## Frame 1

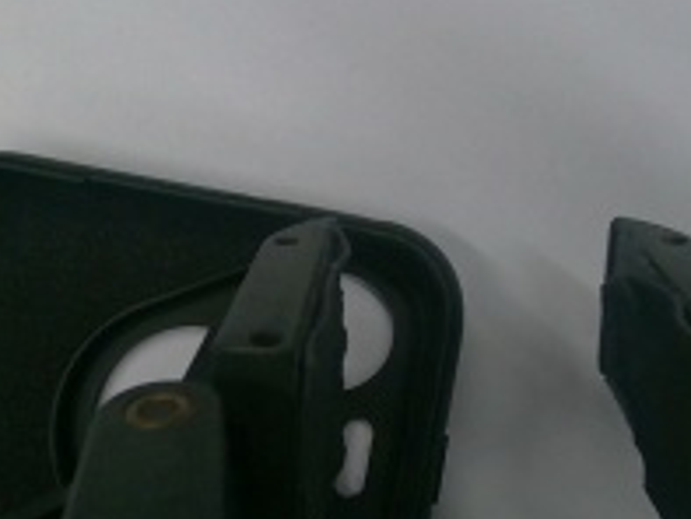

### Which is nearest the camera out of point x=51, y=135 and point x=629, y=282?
point x=629, y=282

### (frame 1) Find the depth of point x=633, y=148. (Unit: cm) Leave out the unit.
11.7

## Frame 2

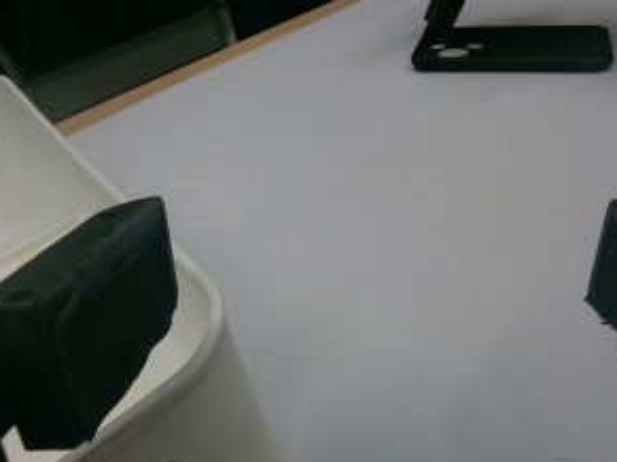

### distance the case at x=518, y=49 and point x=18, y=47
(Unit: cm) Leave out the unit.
176.5

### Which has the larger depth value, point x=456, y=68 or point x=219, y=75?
point x=219, y=75

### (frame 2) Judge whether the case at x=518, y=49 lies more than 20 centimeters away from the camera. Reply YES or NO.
YES

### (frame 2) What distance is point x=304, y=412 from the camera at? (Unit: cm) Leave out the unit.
18.6

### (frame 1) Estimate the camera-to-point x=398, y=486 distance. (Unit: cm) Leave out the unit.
11.2

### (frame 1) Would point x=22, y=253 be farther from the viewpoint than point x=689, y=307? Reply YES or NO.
YES

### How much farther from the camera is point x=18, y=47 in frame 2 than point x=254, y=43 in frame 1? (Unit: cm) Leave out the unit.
152.4

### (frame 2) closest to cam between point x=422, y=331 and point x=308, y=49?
point x=422, y=331

